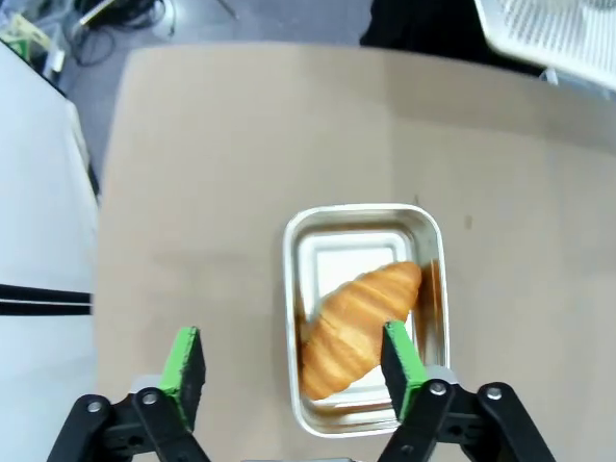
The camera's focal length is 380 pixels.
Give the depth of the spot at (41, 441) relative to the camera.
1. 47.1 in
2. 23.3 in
2.
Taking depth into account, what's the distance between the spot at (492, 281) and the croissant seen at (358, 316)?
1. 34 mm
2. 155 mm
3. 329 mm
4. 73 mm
2.
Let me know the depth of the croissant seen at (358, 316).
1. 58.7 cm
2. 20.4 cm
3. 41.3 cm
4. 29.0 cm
4.
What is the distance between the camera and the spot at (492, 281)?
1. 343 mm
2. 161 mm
1.
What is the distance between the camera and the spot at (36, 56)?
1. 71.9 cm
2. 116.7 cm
2.
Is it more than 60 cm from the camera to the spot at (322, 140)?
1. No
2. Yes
1.
